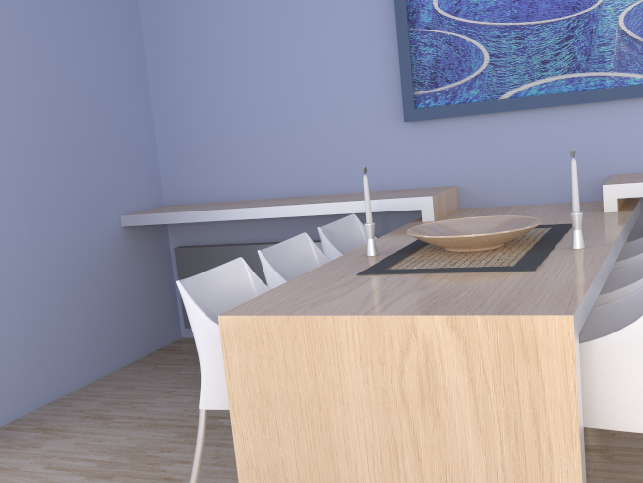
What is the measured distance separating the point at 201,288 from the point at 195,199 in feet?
7.57

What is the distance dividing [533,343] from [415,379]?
330mm

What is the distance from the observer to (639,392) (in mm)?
2268

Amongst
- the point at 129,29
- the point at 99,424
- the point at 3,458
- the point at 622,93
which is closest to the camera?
the point at 3,458

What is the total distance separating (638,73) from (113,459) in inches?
114

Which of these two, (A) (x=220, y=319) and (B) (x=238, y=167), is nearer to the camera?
(A) (x=220, y=319)

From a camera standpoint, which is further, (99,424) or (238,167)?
(238,167)

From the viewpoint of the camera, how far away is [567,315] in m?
2.15

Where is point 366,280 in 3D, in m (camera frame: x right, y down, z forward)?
(0.15, 0.13, 2.86)

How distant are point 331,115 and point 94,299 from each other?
5.37 feet

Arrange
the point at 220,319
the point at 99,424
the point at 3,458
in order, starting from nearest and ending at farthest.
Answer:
the point at 220,319 < the point at 3,458 < the point at 99,424

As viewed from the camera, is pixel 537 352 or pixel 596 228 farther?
pixel 596 228

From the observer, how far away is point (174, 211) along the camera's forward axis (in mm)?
4808

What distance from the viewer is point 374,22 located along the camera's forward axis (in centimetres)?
464

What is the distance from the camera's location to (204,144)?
16.9ft

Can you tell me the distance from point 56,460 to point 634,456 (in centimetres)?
221

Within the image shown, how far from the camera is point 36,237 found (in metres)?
4.29

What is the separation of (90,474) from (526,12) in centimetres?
290

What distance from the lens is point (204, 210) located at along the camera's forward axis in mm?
4728

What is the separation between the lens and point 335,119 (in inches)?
189

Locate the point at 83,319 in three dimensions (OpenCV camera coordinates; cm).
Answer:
(-127, 41, 458)

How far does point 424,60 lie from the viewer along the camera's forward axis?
14.7 feet

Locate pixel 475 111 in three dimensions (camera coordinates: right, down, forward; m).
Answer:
(0.77, -0.65, 4.43)
